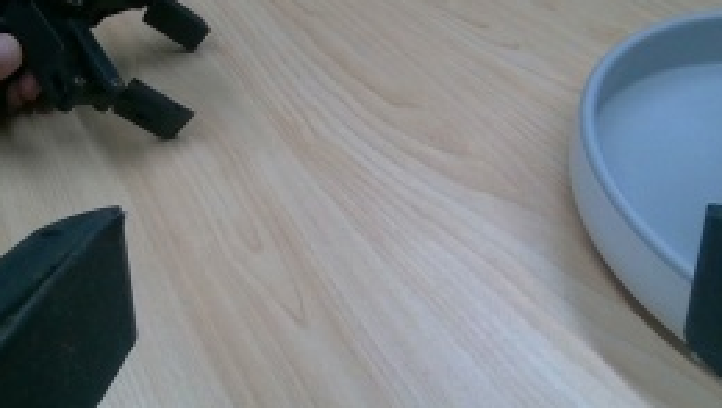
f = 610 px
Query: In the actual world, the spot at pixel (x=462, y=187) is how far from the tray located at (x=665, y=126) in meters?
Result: The distance is about 0.120 metres.
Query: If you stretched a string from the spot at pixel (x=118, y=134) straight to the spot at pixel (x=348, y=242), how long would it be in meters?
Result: Approximately 0.165 metres.
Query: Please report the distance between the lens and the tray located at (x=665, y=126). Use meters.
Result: Its depth is about 0.336 metres.
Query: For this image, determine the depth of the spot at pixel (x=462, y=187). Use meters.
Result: Somewhere near 0.324 metres.
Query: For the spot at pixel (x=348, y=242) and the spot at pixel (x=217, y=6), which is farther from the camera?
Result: Farther: the spot at pixel (x=217, y=6)
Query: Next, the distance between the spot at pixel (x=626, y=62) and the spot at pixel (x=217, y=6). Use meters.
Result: Somewhere around 0.298 metres.
